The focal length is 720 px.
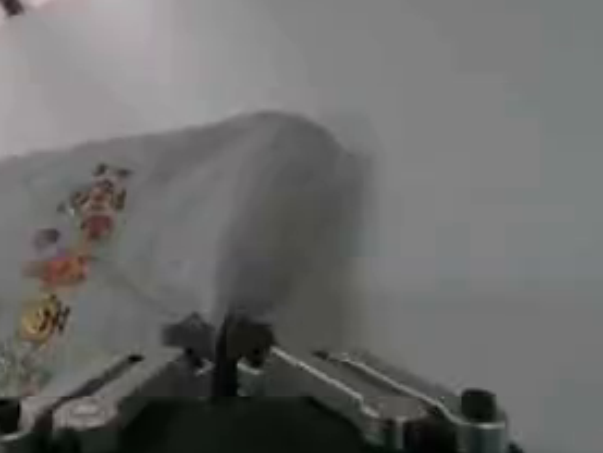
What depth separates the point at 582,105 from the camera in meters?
0.258

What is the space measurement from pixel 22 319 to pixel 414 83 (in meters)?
0.183

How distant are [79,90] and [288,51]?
0.151m

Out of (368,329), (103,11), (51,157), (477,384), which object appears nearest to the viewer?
(477,384)

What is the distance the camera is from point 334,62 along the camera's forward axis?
340mm

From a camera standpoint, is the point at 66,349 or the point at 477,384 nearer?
the point at 477,384

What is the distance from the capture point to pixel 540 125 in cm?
25.9

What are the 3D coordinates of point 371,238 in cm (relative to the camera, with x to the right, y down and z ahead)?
(2.3, 0.4, 25.3)

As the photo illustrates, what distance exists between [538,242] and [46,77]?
1.189 ft

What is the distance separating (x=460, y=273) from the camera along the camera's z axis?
0.750 ft

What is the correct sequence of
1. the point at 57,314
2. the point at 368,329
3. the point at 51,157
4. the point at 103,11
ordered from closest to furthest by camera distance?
the point at 368,329 < the point at 57,314 < the point at 51,157 < the point at 103,11

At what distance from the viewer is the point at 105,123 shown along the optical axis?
39.1cm

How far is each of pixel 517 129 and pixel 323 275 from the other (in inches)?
3.36

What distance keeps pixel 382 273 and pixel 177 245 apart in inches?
2.84

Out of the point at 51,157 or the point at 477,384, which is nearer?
the point at 477,384

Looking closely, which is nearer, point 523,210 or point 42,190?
point 523,210

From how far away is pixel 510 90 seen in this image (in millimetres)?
278

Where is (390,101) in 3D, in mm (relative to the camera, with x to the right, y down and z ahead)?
(36, -52, 302)

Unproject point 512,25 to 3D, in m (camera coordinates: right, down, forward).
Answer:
(0.085, -0.083, 0.306)

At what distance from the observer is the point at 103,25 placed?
1.623ft

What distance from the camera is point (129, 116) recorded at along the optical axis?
1.262 ft

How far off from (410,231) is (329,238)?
0.095 feet

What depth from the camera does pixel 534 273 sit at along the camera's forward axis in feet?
0.718
